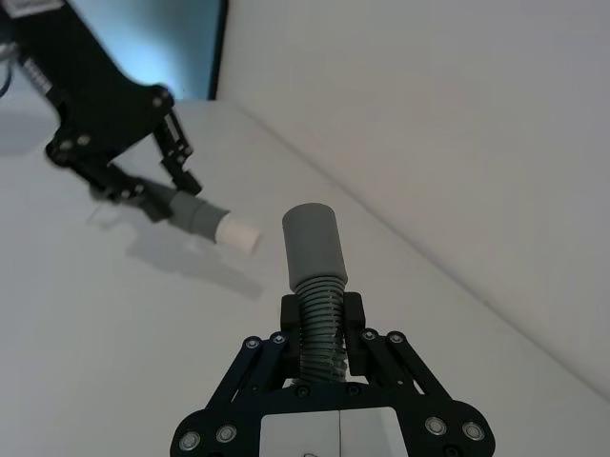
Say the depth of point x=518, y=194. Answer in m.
~0.449 m
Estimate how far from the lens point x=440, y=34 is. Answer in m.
~0.447 m
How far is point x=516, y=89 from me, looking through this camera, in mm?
~412 mm
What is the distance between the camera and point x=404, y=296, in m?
~0.474 m
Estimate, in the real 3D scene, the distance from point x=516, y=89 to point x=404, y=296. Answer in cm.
~27.2 cm
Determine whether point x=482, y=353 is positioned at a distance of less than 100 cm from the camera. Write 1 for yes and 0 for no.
1
